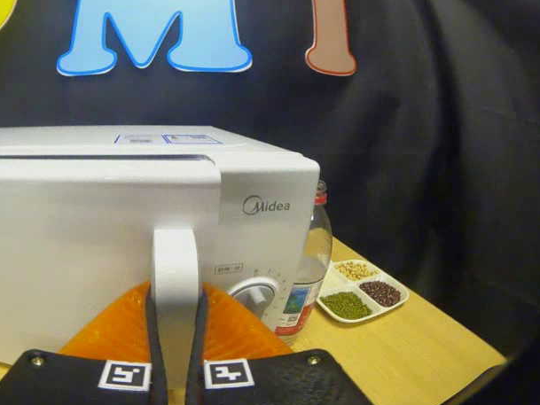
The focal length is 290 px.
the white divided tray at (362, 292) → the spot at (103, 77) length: 57.2 centimetres
